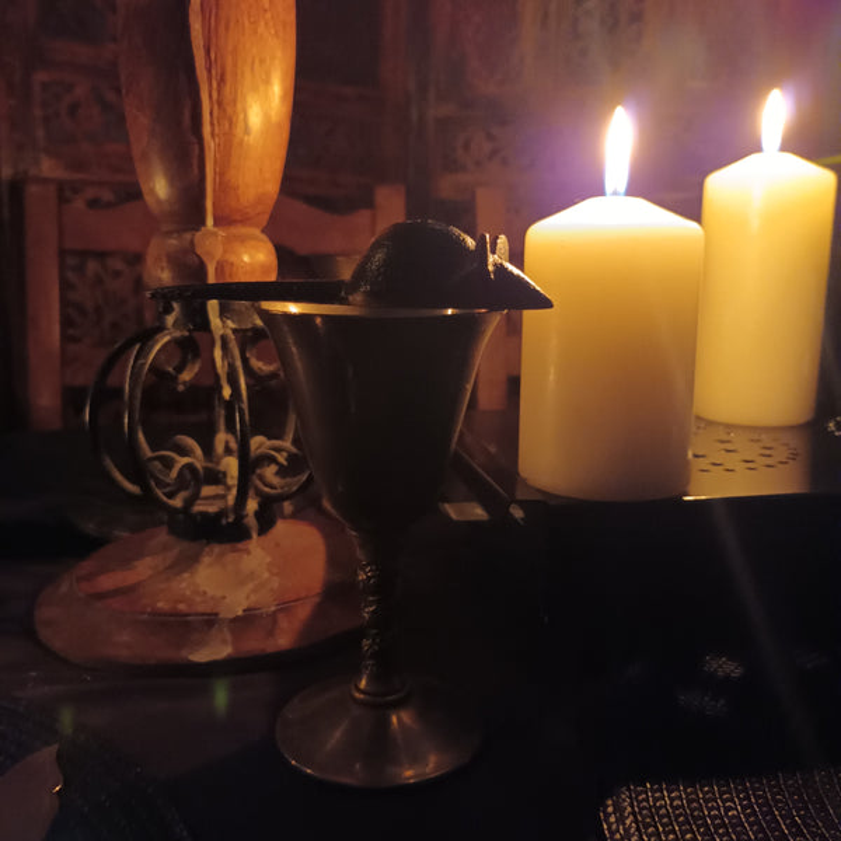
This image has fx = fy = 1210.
Prompt: Could you check if the white pillar candle at (610, 345) is closer to the camera than 60 centimetres? Yes or no?
Response: yes

Prompt: Seen from the camera, which is farther off, the point at (117, 610) or the metal goblet at (376, 495)? Tell me briefly.
Response: Looks like the point at (117, 610).

Prompt: I need to know: is the point at (667, 659) over 70 centimetres from the camera? Yes or no?
Response: no

Prompt: Estimate the real-world distance between the metal goblet at (376, 495) and the white pillar candle at (610, 345). Tell me briefly.
Response: Estimated: 11.6 centimetres.

